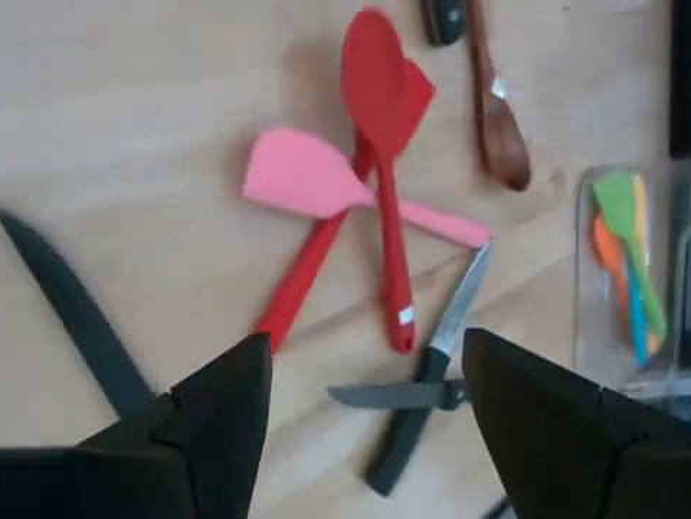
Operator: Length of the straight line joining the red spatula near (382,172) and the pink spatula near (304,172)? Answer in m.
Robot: 0.045
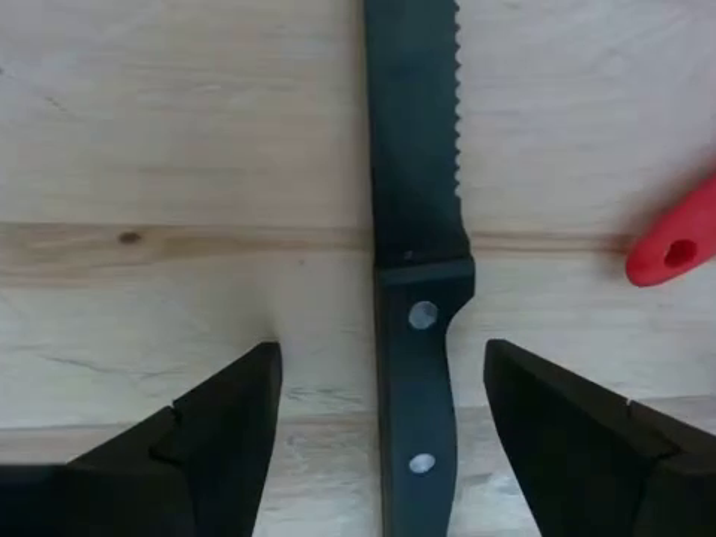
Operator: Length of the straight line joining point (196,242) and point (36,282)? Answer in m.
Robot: 0.030
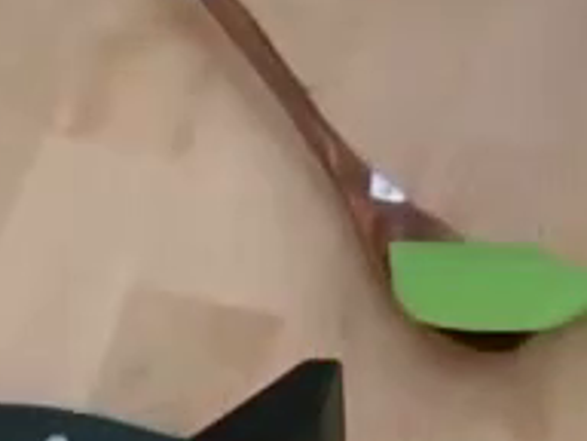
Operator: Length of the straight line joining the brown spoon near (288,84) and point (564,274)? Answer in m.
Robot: 0.118
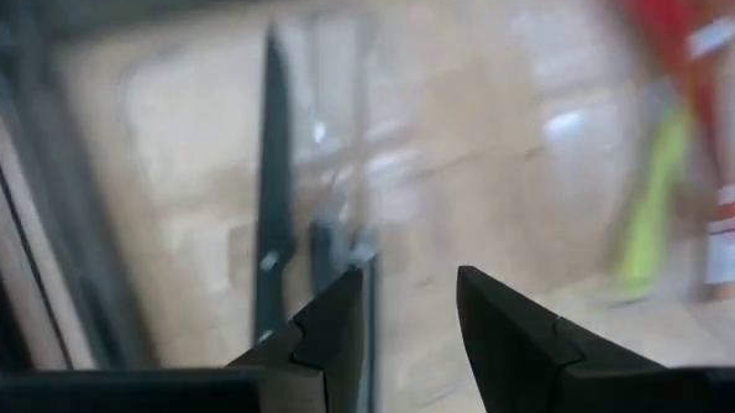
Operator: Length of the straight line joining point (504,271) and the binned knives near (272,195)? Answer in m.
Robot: 0.136
